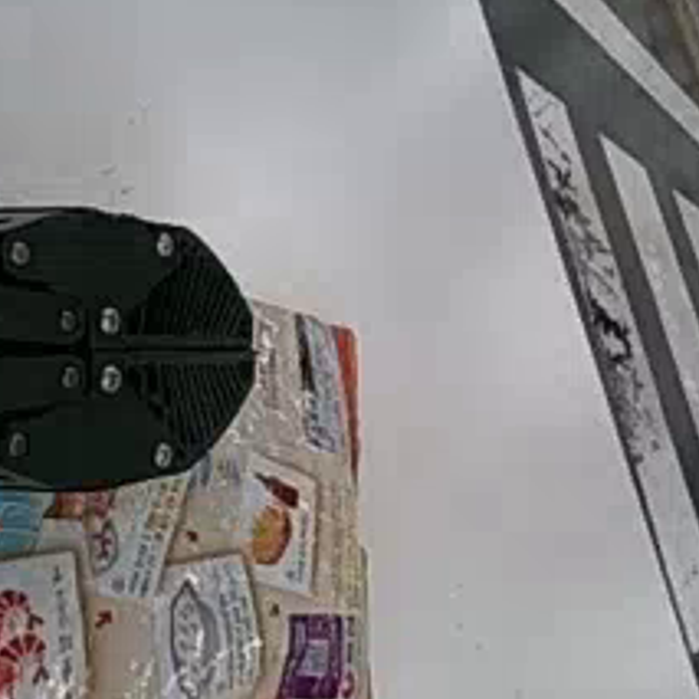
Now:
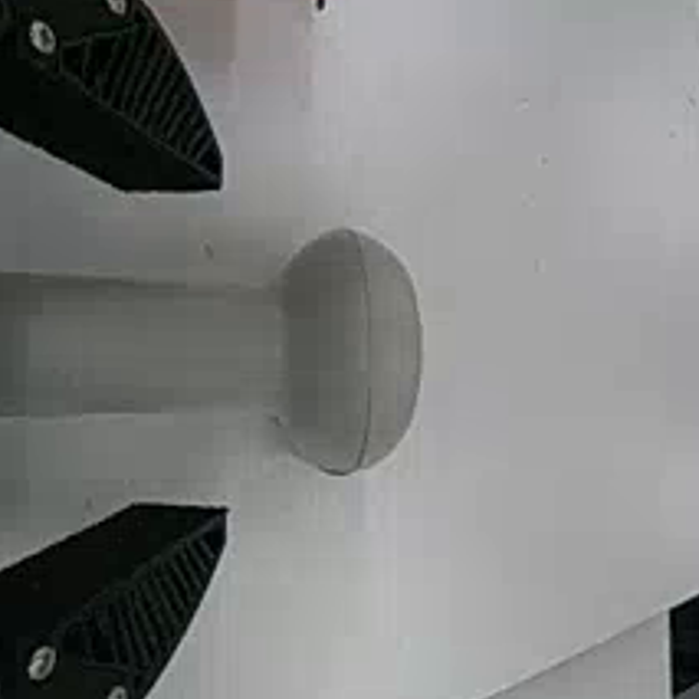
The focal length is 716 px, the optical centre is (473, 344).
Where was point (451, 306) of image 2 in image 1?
out of view
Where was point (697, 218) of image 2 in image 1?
[627, 529]
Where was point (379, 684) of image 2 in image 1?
out of view
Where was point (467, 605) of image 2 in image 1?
out of view
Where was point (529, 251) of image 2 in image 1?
[509, 662]
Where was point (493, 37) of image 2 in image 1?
[439, 477]
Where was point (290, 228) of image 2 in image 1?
out of view
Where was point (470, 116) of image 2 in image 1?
[437, 565]
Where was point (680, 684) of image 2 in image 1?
out of view
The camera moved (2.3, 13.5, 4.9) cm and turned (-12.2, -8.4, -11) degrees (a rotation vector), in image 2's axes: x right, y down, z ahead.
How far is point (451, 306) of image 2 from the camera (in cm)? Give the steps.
Same point in image 1: out of view, so can't triangulate
Depth ≈ 30.2 cm
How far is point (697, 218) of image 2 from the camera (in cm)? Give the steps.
Same point in image 1: (627, 529)
Lens distortion: small
Corrected for the turn = (627, 529) rotated by (12.2, 8.4, 11) degrees = (709, 413)
Parallax in y = 413 - 218 = 195 px
Pixels from centre = 413 - 344 = 69 px
Depth = (focal length × move down - pixels from centre × move ahead) / parallax = (716 × 13.5 - 69 × 4.9) / 195 = (9666 - 338.1) / 195 = 9327.9 / 195 = 47.8 cm
